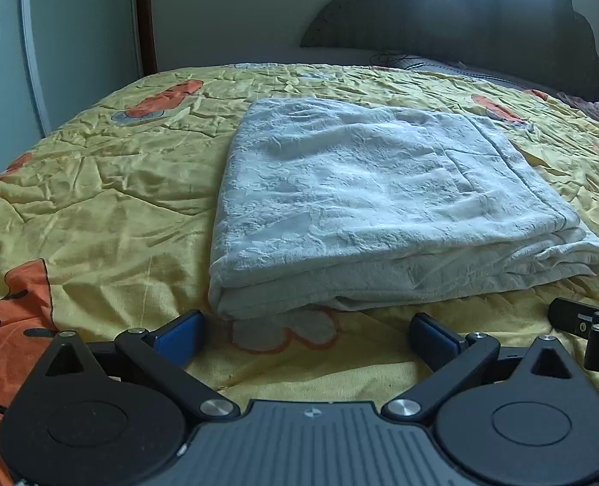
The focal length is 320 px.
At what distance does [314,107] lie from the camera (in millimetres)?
280

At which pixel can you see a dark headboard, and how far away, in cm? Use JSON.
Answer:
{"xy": [465, 10], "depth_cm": 105.1}

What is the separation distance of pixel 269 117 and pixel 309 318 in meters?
0.19

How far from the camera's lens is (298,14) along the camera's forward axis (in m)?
1.18

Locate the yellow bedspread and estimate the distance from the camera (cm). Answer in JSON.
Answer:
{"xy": [102, 219], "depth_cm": 20.7}

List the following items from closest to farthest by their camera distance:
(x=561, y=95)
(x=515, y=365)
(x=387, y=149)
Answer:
1. (x=515, y=365)
2. (x=387, y=149)
3. (x=561, y=95)

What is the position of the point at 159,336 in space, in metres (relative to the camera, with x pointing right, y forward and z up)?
(-0.050, 0.102, -0.033)

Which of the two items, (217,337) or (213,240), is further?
(213,240)

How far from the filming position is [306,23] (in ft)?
3.95

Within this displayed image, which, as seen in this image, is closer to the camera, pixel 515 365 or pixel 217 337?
pixel 515 365

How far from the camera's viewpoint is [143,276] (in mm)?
160

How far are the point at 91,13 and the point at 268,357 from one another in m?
1.35

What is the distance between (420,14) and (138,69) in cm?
136.2

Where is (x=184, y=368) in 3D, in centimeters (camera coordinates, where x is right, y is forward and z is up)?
(-4.8, 12.0, -5.2)

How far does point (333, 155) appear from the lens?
0.749 ft

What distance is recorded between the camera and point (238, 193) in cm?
19.4

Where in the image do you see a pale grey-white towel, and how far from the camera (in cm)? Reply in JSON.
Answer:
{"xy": [371, 202], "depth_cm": 17.7}

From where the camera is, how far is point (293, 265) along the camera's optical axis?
0.448 feet

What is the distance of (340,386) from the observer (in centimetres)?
11.9

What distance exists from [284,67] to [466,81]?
18.40 inches
